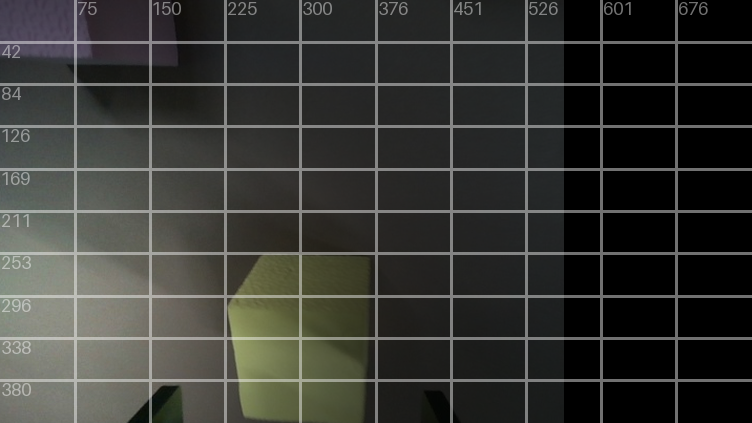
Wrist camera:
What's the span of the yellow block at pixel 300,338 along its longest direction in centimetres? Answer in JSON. {"answer_cm": 8.3}
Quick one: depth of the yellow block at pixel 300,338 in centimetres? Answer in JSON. {"answer_cm": 17.4}
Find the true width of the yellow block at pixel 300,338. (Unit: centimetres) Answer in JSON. {"answer_cm": 5.9}
